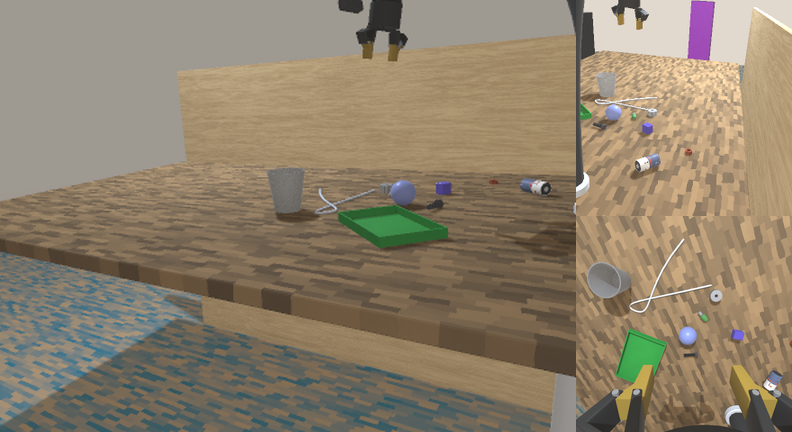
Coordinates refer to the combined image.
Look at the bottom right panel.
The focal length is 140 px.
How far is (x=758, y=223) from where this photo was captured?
1.212ft

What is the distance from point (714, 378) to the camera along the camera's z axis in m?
0.517

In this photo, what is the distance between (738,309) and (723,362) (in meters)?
0.191

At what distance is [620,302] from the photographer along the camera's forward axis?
45.1 cm

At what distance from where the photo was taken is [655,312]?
0.456 metres

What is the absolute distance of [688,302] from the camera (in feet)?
1.444

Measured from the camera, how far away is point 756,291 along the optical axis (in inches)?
16.54

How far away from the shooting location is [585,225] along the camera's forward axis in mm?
390

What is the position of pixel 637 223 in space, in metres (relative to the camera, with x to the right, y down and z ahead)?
(-0.129, -0.277, 0.383)

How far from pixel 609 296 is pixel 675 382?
1.225 ft

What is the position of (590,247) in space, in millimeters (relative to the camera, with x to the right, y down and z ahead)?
(-275, -226, 407)

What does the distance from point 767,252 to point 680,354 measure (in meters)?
0.398

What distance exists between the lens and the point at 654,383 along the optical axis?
53.8cm

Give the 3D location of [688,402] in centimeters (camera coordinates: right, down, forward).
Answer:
(1.6, 30.4, 55.5)

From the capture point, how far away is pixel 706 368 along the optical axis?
50.6cm
